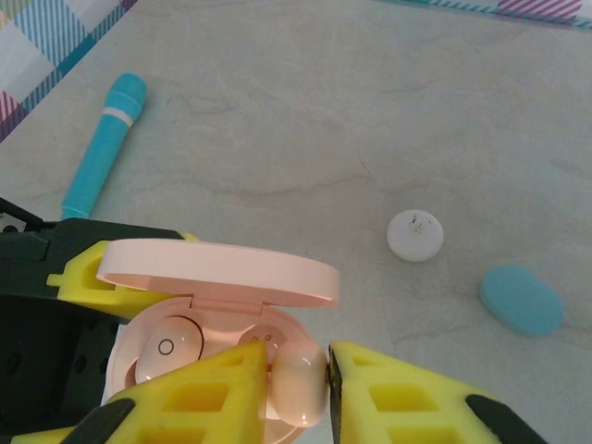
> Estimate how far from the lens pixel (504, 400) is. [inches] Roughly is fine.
About 11 in.
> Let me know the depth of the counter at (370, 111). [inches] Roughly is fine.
About 17 in.
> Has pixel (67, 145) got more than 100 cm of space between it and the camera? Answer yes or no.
No.
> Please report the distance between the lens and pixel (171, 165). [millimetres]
About 449 mm.
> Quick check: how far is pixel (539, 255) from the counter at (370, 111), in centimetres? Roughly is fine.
About 23 cm.
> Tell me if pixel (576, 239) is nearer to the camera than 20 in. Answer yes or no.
Yes.
